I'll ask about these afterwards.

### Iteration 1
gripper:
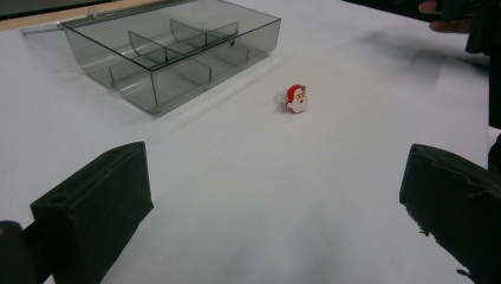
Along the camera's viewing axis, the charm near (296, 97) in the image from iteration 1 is 23.0 cm out.

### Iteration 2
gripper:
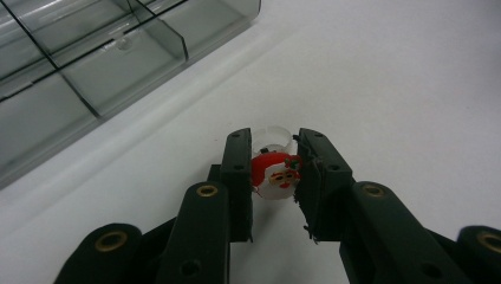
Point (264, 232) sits 12.0 cm from the camera.
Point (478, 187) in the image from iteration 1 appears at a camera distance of 6.1 cm.
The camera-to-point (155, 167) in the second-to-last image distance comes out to 17.8 cm.
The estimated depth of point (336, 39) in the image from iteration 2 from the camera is 17.7 cm.
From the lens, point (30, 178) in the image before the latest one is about 16.1 cm away.
